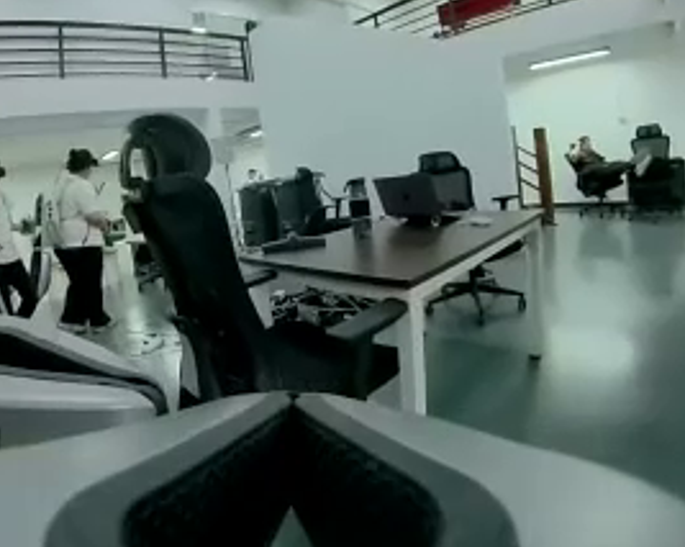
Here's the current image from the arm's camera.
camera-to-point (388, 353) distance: 118cm
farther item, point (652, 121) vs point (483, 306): Point (652, 121)
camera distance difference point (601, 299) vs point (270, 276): 112cm
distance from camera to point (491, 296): 295cm
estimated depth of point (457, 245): 136cm
